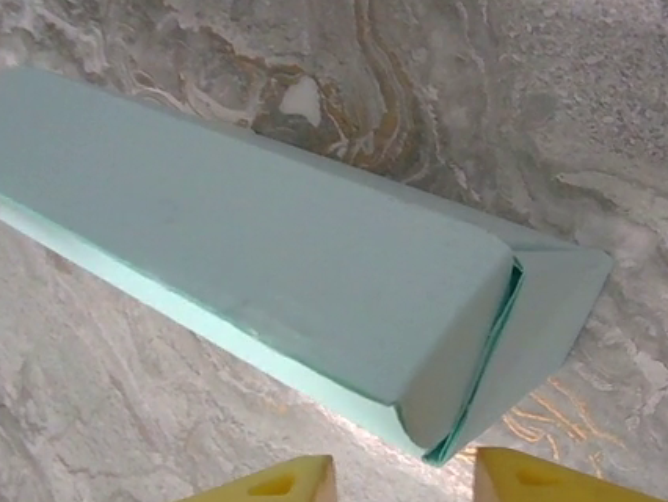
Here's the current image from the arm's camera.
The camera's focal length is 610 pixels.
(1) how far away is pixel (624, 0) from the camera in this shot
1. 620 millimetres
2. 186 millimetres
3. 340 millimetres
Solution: 2.
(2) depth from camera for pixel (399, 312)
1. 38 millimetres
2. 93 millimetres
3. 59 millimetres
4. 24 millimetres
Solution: 2.
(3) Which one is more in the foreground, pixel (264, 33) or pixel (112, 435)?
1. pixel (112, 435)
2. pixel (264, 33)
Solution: 2.
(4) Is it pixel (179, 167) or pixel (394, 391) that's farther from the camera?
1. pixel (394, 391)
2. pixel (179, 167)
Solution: 2.
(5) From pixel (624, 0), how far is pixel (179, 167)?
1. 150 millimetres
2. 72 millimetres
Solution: 1.
